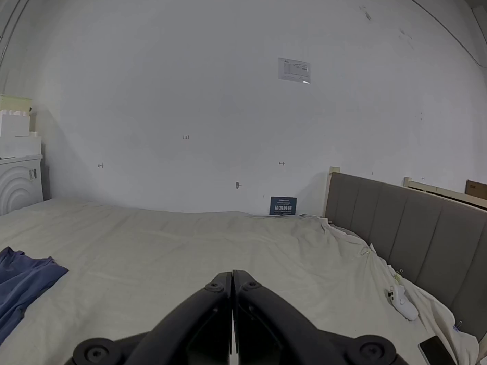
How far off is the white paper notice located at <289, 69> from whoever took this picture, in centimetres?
109 centimeters
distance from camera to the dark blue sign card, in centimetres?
124 centimeters
